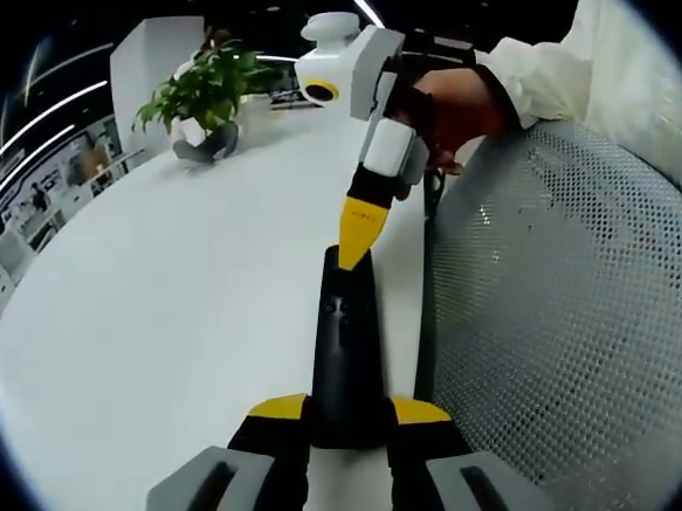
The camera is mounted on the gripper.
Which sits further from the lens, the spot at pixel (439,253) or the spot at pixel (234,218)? spot at pixel (234,218)
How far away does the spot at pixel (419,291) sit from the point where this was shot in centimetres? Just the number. 17.8
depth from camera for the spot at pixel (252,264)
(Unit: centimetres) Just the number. 21.2
